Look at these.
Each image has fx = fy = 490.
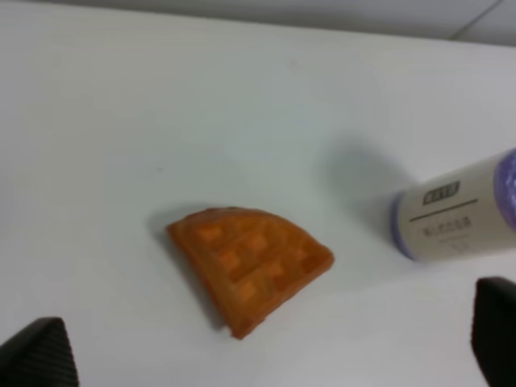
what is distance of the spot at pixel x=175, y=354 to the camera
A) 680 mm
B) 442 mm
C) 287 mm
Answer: C) 287 mm
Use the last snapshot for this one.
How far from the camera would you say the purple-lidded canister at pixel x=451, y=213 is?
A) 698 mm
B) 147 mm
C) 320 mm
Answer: C) 320 mm
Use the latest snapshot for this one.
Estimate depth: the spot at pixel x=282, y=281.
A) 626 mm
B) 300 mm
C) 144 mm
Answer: B) 300 mm
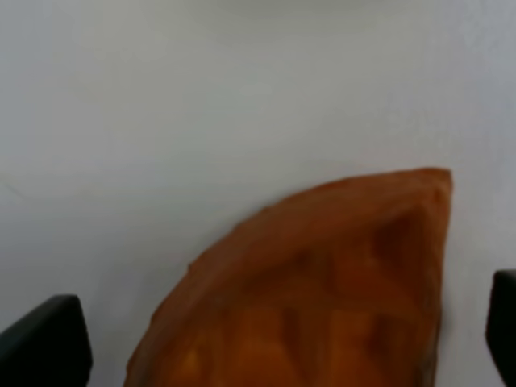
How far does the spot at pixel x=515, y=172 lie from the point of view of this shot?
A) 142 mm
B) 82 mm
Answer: A) 142 mm
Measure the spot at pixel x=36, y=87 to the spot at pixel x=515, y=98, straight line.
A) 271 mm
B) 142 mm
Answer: B) 142 mm
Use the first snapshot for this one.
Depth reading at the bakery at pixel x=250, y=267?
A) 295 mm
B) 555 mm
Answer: A) 295 mm
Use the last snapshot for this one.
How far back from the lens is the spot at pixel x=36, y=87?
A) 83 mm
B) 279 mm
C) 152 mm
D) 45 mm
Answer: C) 152 mm
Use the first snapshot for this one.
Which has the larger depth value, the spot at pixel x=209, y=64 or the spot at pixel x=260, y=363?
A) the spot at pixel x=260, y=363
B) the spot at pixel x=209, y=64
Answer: B) the spot at pixel x=209, y=64
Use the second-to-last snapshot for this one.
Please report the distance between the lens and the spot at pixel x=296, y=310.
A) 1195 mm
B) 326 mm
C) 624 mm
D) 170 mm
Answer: B) 326 mm
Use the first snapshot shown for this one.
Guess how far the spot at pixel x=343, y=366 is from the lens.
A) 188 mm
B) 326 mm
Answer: B) 326 mm
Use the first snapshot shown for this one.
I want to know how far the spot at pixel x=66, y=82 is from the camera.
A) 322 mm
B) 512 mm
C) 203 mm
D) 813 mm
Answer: A) 322 mm
